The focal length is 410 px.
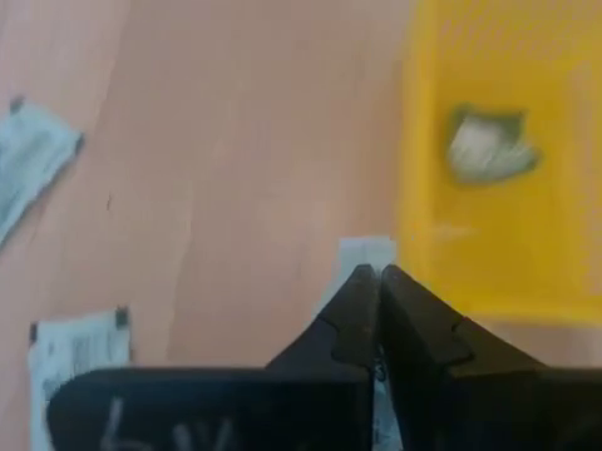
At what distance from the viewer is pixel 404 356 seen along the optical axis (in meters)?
0.074

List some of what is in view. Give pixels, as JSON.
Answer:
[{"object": "sachet", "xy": [363, 254]}]

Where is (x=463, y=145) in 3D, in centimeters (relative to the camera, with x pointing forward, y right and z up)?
(18.3, 7.5, 3.7)

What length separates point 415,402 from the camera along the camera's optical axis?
0.223 ft

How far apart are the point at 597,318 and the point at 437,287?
0.062 m

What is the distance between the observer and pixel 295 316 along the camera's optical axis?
0.173 metres

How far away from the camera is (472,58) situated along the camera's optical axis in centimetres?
20.5

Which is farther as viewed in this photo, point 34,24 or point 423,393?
point 34,24

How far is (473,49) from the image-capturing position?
201 mm

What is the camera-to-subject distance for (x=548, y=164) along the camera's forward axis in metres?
0.202

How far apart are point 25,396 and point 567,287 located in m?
0.232

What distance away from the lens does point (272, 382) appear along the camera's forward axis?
34 mm

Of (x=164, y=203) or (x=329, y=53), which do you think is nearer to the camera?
(x=164, y=203)

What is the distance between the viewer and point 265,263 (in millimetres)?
177

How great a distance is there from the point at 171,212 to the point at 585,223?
190 mm

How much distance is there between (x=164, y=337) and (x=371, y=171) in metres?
0.116

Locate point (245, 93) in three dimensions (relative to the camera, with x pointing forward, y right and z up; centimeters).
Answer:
(19.4, -2.6, 6.2)

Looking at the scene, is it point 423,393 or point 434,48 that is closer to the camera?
point 423,393
